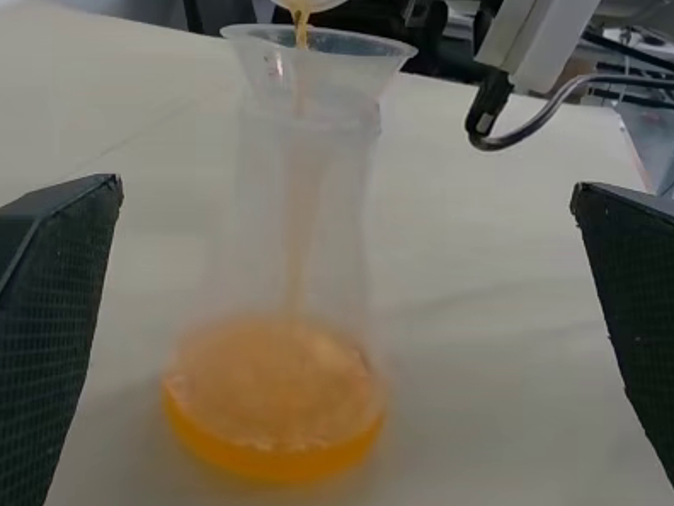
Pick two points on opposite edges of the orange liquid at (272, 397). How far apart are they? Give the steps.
True span ≈ 8.6 cm
Edges: (164, 397), (382, 397)
Span in pixels = 382 − 164 = 218 px
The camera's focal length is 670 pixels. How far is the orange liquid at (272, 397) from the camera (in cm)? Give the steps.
Distance = focal length × true span ÷ span in pixels = 670 × 8.6 ÷ 218 = 26.4 cm
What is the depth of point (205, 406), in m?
0.251
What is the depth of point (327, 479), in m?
0.237
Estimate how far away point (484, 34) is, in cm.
22.1
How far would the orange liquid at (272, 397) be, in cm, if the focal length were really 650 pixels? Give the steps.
Distance = focal length × true span ÷ span in pixels = 650 × 8.6 ÷ 218 = 25.6 cm
